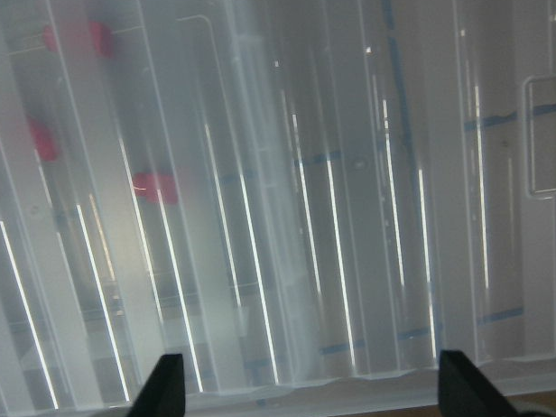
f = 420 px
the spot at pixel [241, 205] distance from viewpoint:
30.9 centimeters.
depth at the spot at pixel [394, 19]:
27.7 centimeters.
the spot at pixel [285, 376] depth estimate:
33.5 centimeters.
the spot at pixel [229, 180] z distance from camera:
30.5 centimeters.
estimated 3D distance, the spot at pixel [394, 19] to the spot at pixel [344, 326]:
22.5 centimeters.
